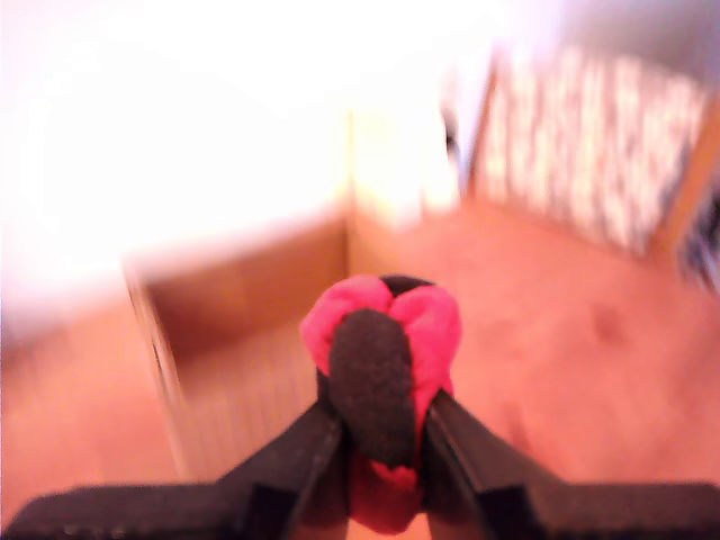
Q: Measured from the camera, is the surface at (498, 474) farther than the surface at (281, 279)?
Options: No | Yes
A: No
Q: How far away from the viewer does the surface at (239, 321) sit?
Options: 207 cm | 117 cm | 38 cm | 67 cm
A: 38 cm
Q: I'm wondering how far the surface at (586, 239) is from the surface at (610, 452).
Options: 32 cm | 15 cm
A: 32 cm
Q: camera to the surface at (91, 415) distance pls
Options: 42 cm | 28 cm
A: 42 cm
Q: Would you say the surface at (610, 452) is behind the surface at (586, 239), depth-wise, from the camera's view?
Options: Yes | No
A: No
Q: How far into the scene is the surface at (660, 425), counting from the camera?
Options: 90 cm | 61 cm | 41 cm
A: 41 cm
